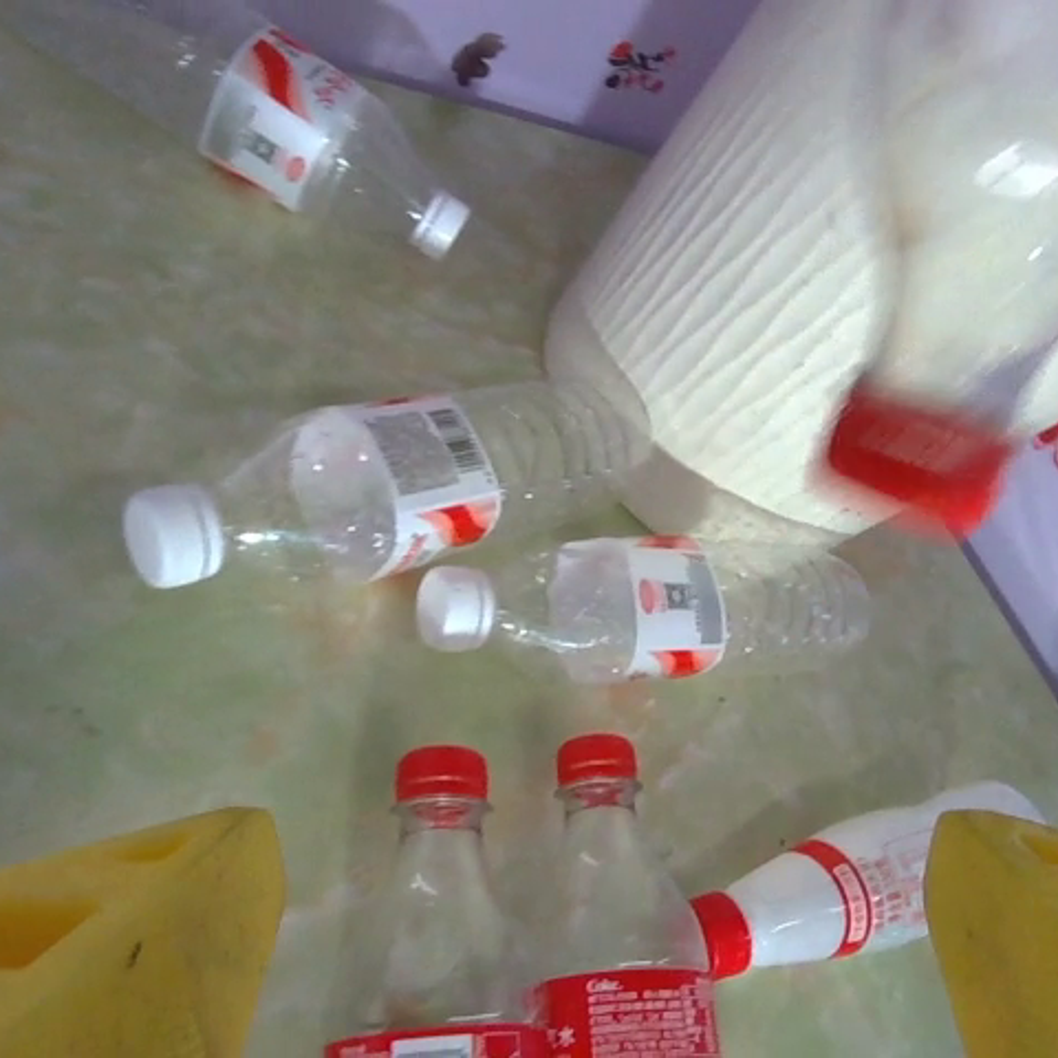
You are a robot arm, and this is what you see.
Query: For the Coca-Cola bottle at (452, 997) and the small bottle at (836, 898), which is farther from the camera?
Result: The small bottle is further away.
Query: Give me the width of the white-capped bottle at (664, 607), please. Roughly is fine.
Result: I'd estimate 6 cm.
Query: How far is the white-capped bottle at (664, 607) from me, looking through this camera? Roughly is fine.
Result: About 35 cm.
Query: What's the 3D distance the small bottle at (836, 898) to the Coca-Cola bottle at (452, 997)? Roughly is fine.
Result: It comes to 18 cm.
